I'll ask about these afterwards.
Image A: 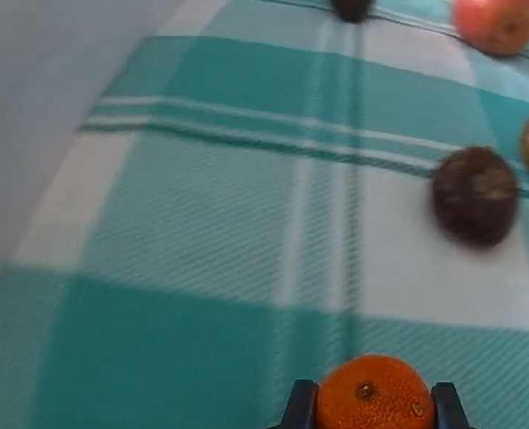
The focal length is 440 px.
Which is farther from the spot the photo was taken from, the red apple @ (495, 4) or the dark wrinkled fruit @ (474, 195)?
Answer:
The red apple.
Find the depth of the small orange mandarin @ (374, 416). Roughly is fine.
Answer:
0.09 m.
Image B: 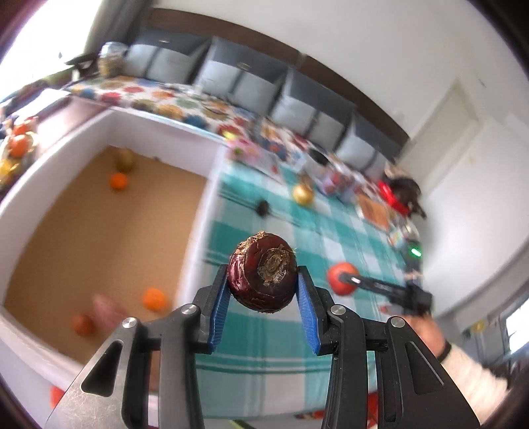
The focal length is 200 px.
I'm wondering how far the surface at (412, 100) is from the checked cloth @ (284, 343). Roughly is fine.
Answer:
2.15 m.
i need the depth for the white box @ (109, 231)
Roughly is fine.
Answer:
0.27 m.
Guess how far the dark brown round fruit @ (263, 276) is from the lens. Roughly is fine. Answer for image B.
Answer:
0.09 m.
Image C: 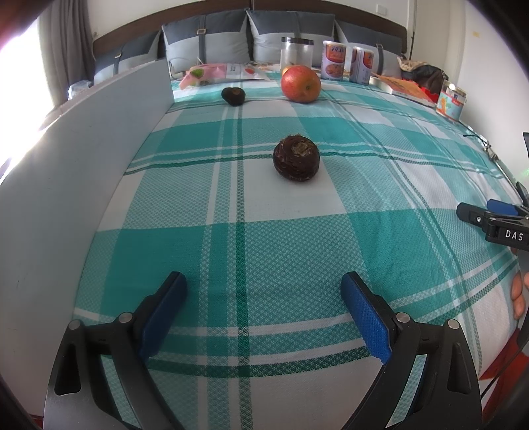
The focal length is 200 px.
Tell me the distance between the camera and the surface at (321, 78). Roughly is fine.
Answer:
0.45 m.
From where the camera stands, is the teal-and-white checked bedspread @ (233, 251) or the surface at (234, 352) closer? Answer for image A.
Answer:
The surface at (234, 352).
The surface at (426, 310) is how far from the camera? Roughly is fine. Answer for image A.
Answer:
0.15 m.
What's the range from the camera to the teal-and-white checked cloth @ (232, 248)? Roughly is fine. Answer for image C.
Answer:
0.13 m.
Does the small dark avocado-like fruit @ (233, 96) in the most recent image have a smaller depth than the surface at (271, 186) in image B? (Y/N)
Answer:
Y.
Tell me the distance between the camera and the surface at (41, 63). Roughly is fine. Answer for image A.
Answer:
0.16 m.
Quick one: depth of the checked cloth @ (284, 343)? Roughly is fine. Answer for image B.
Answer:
0.29 m.
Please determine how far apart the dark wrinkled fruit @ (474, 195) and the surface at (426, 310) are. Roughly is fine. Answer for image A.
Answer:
0.05 m.
